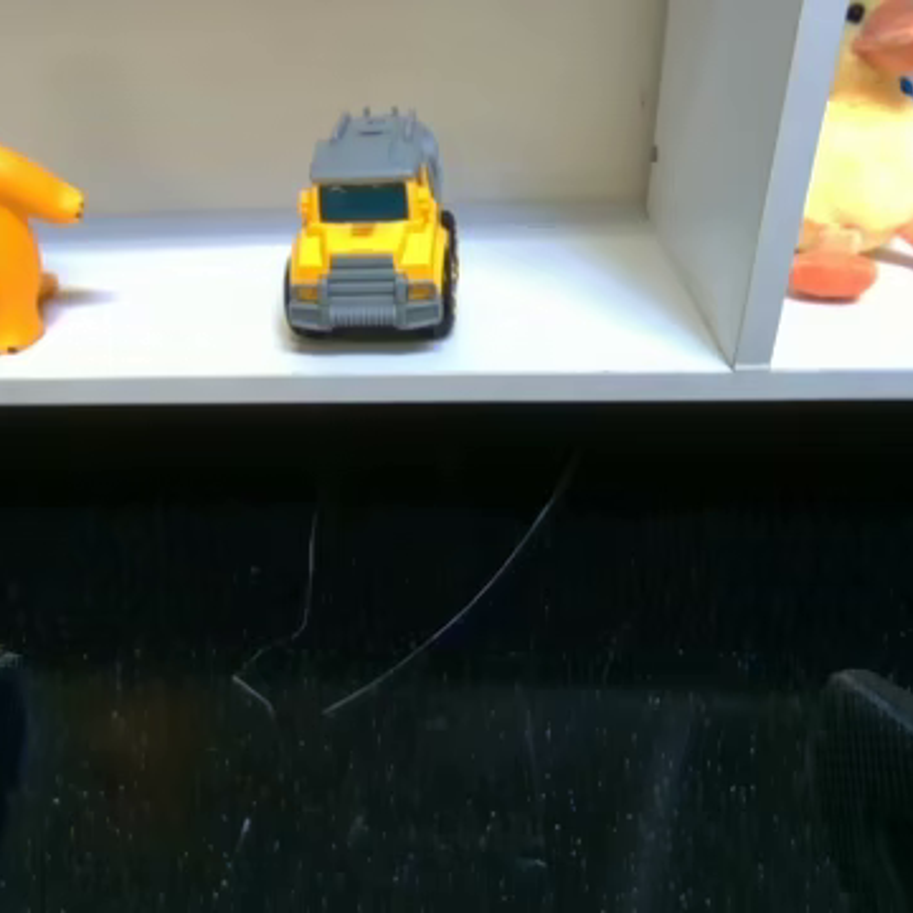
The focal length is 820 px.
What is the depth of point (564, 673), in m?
0.29
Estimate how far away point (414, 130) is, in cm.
30.3
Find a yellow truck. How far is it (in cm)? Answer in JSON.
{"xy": [374, 267], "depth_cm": 28.9}
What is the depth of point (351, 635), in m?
0.32
